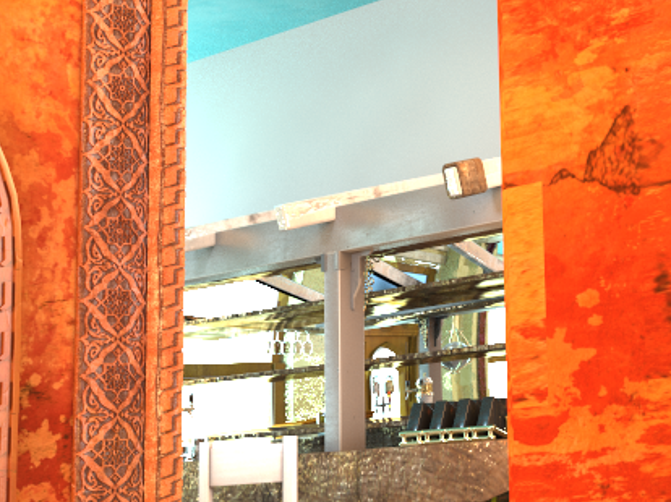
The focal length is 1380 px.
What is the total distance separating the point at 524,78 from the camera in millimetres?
2265

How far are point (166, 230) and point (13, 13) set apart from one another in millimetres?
714

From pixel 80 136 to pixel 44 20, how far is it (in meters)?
0.34

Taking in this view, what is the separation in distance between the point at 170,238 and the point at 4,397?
2.04 feet

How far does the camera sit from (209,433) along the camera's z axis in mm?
11353

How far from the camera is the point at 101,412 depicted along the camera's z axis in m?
4.18

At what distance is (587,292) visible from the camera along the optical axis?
212 cm

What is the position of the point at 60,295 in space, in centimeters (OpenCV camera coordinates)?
(-70, 12, 417)

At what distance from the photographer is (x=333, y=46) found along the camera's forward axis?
10704 mm

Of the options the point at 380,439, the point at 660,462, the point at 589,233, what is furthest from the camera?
the point at 380,439

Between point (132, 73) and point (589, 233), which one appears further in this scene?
point (132, 73)

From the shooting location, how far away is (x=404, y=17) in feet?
33.2

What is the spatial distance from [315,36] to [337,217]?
10.3 feet

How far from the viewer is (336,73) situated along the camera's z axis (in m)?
10.6

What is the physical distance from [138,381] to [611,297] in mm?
2373

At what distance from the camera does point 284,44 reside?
36.6 feet

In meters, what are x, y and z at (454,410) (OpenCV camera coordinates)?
(0.63, 0.83, 7.33)

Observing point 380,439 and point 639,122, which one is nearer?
point 639,122

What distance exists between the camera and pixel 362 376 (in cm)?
806

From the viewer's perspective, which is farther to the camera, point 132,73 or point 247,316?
point 247,316

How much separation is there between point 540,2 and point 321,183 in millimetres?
8429

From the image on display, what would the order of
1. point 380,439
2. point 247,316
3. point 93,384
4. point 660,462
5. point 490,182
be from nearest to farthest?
1. point 660,462
2. point 93,384
3. point 490,182
4. point 380,439
5. point 247,316

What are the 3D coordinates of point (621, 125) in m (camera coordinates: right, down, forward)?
(0.42, -0.19, 2.09)
